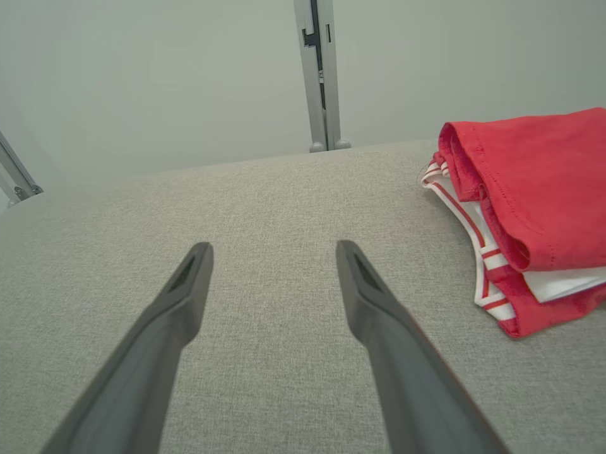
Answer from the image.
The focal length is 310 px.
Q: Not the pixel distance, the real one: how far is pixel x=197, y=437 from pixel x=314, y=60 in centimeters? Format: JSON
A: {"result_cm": 76.9}
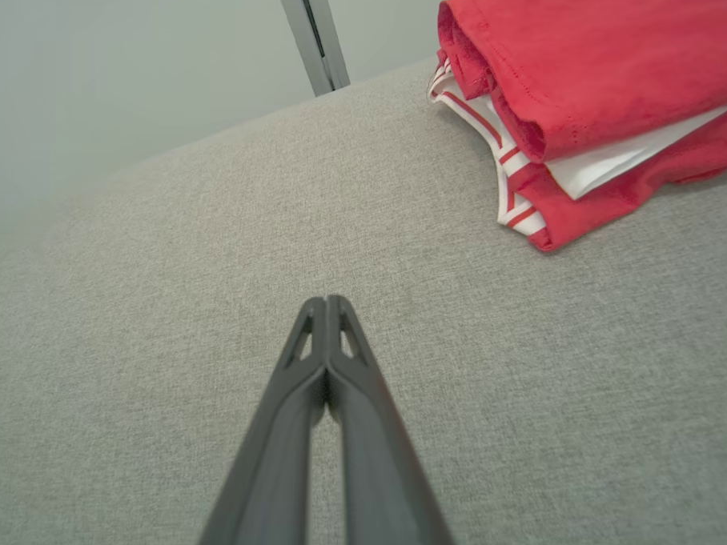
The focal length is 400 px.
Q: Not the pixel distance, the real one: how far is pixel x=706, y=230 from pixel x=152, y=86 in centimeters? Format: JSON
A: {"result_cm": 88.5}
